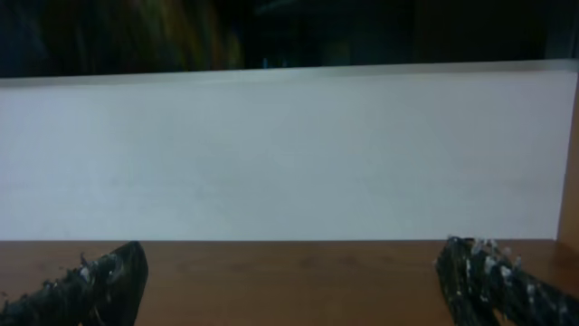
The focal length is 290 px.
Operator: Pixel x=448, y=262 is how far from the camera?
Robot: 90 millimeters
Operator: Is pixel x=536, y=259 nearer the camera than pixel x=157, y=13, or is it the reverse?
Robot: pixel x=536, y=259
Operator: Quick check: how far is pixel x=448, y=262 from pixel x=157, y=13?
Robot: 759 millimeters
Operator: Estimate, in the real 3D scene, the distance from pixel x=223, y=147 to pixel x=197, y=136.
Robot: 58 millimeters
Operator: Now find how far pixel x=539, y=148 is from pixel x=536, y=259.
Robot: 223 millimeters
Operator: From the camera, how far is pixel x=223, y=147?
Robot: 626 millimeters
